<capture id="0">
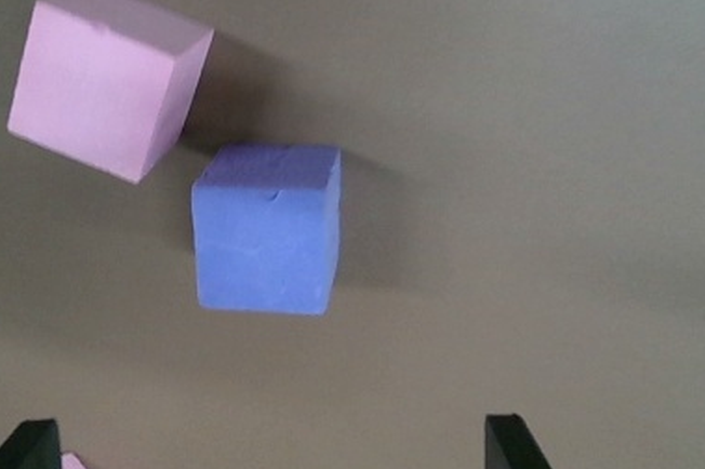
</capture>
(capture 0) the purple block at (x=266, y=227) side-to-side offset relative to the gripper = 1.1 centimetres left
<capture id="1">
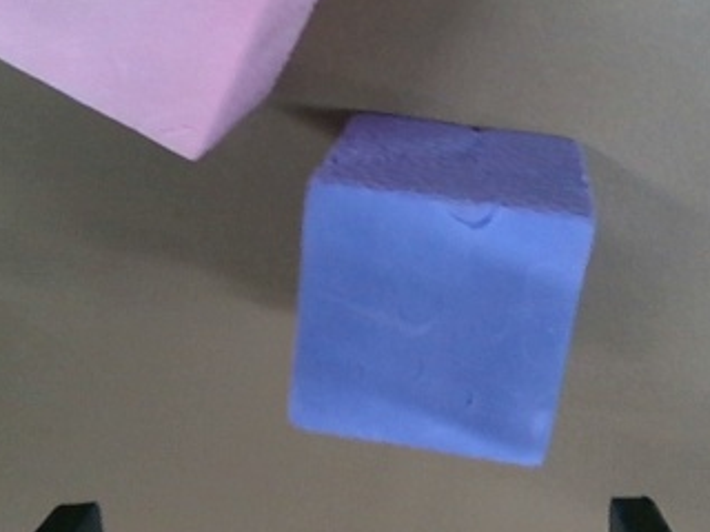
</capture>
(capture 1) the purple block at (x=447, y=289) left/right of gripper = right
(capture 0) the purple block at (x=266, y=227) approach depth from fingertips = 14.4 centimetres
